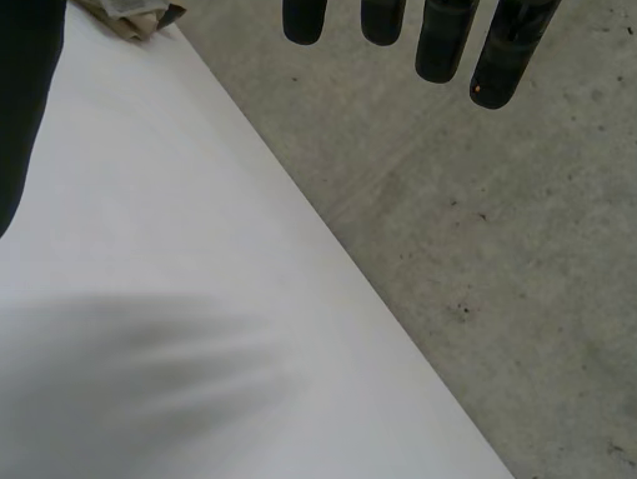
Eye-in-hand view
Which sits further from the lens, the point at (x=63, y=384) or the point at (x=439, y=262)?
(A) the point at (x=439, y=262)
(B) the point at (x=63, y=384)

(A)

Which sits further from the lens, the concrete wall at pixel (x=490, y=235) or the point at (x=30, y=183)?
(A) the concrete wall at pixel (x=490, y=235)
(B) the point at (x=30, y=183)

(A)

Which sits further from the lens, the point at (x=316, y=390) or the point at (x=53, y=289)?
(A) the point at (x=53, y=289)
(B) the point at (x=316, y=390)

(B)

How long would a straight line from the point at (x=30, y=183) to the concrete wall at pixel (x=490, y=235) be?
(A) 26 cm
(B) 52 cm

(B)

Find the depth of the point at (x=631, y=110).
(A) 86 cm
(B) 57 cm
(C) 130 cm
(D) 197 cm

(B)

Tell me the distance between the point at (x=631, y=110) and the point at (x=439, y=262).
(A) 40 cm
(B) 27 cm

(B)

